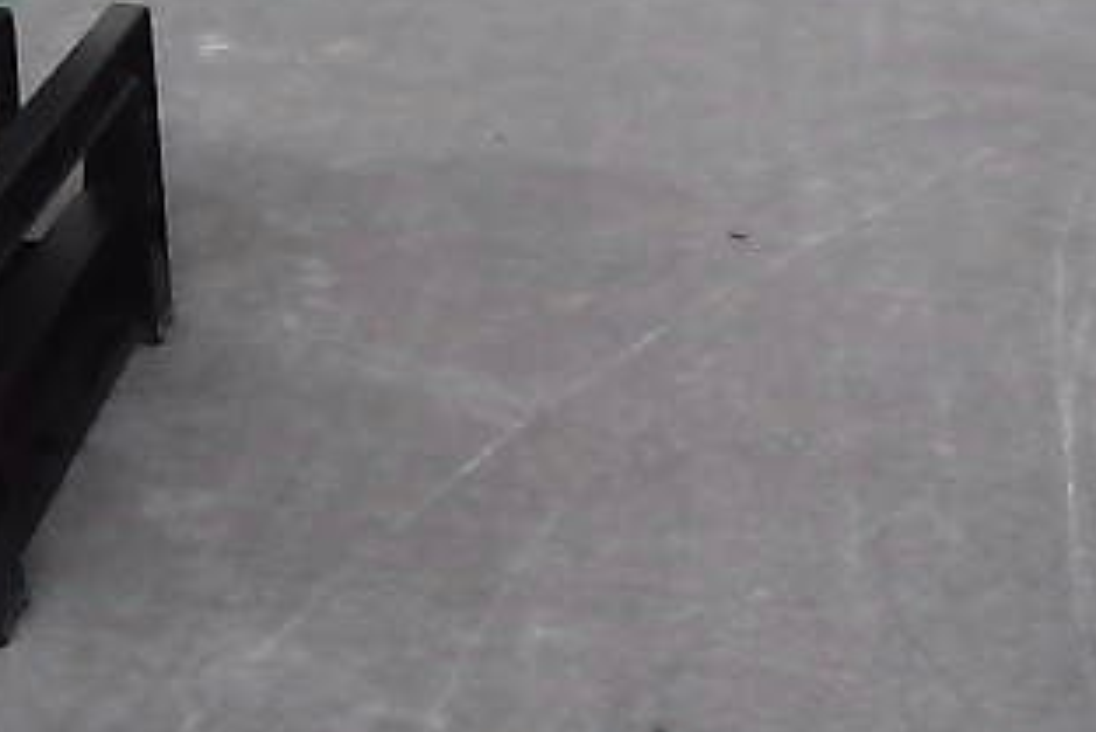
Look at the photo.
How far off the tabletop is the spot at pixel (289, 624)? 0.0 in.
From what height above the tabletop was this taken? 8.1 in.
